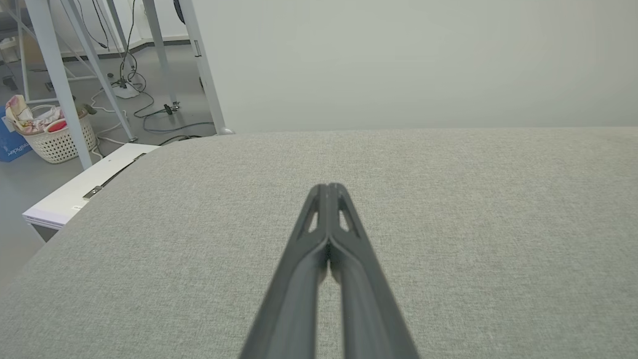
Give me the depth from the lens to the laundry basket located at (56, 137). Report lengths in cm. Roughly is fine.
122
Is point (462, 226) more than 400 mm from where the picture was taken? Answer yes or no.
No.
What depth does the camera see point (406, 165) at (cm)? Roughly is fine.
36
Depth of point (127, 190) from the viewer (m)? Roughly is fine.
0.39
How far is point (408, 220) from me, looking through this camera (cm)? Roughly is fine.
29
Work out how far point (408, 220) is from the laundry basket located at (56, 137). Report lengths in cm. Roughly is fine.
153
